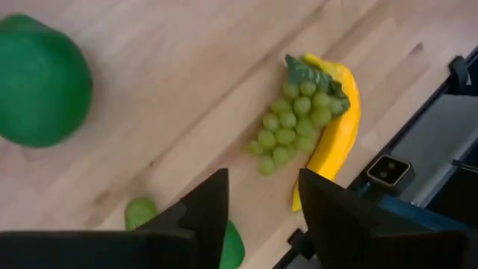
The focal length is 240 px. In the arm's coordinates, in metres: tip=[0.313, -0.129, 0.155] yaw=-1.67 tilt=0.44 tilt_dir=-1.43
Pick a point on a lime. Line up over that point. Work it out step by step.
Lime: at (140, 213)
Where the gripper would land: (187, 121)
Offset right in the image ≈ -0.054 m
Offset up in the image ≈ -0.078 m
Image right, in the arm's axes = (cos(yaw), sin(yaw)) = (cos(-1.67), sin(-1.67)) = (-0.099, -0.995)
Image up, in the arm's axes = (-sin(yaw), cos(yaw)) = (0.995, -0.099)
Move = offset right × image right + offset up × image up = -0.054 × (-0.099, -0.995) + (-0.078) × (0.995, -0.099) = (-0.072, 0.061) m
Goal = tip + move = (0.313, -0.129) + (-0.072, 0.061) = (0.241, -0.068) m
Distance to move = √((-0.072)² + 0.061²) = 0.094 m
Already lined up (within 0.02 m)? 0.094 ≥ 0.02, so no
